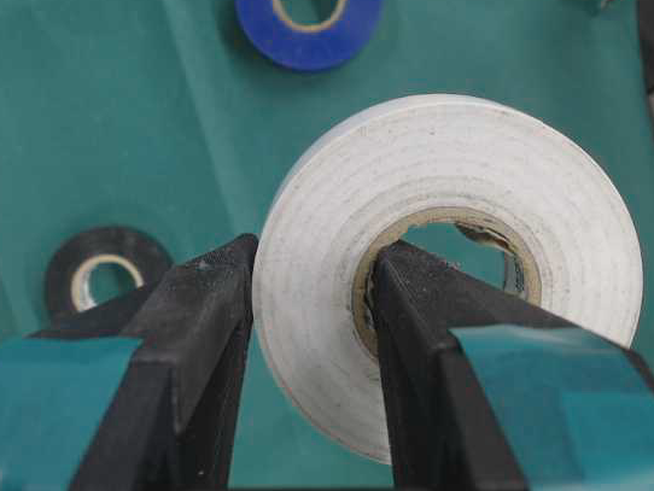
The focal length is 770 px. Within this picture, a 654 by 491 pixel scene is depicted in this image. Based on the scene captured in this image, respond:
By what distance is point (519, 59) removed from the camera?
0.42 m

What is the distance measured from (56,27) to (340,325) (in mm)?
328

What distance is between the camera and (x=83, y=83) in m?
0.41

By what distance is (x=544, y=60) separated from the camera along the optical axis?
42.0 centimetres

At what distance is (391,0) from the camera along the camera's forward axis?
1.359ft

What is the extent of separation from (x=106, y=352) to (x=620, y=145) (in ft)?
1.28

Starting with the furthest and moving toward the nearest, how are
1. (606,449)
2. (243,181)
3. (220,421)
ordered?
(243,181) → (220,421) → (606,449)

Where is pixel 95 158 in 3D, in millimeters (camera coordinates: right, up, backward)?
(-126, 47, -414)

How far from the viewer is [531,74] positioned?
1.378ft

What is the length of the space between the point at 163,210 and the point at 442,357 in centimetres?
34.4

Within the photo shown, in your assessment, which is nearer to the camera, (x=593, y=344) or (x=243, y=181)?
(x=593, y=344)

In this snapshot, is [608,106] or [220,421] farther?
[608,106]

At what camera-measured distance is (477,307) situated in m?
0.11

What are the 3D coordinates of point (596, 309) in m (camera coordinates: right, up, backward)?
(0.050, -0.012, -0.144)

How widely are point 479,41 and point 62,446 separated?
38.4 centimetres

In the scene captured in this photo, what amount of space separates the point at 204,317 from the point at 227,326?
0.02 meters

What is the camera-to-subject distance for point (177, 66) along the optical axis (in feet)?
1.35

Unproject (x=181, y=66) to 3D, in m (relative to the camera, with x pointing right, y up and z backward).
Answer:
(-0.079, 0.097, -0.412)

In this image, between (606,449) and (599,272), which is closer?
(606,449)

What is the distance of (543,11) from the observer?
418mm

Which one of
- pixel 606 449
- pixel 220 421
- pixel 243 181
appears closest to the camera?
pixel 606 449

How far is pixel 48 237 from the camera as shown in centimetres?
41.6

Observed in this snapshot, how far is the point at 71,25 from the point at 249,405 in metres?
0.23
